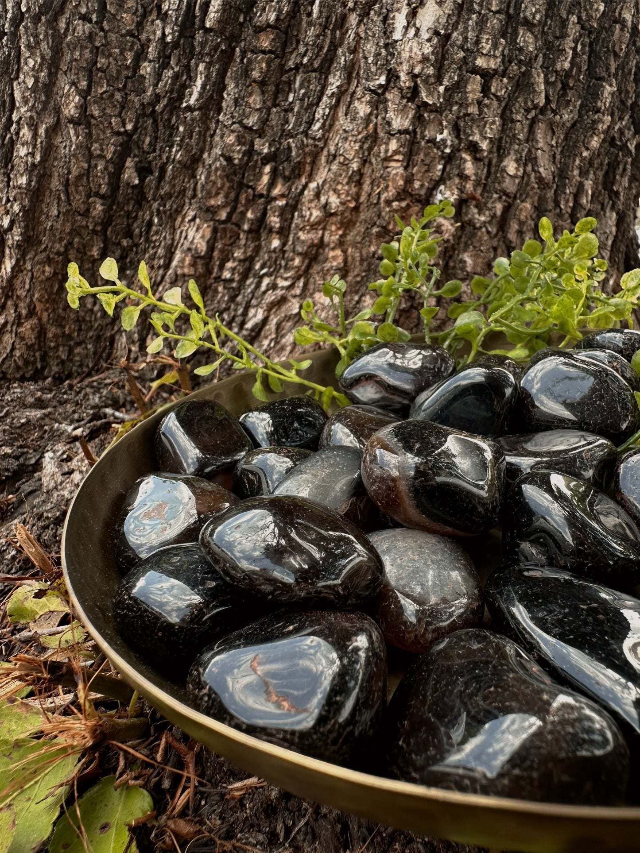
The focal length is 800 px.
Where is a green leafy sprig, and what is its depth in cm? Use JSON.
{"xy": [194, 332], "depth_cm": 17.5}
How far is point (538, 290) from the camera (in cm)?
18.5
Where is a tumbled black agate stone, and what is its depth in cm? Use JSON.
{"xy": [501, 727], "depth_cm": 9.8}
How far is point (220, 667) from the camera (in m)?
0.109
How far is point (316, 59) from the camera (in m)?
0.219
